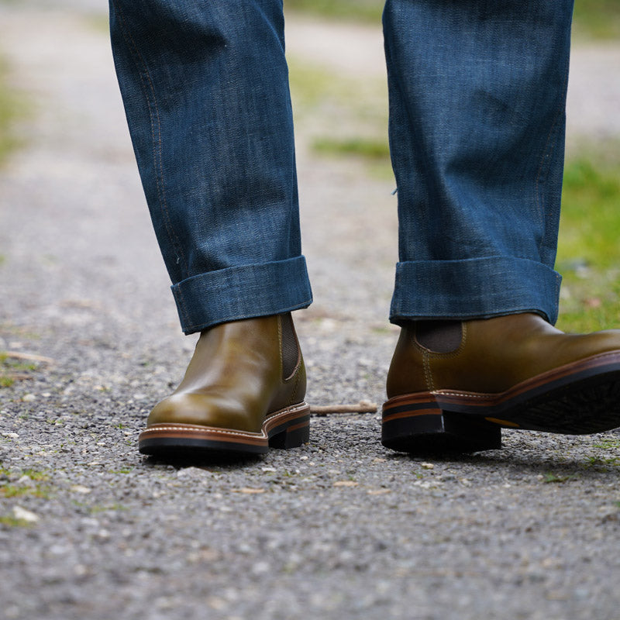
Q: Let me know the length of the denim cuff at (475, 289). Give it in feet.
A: Roughly 0.6 feet
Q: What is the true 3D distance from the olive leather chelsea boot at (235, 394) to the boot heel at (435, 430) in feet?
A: Roughly 0.8 feet
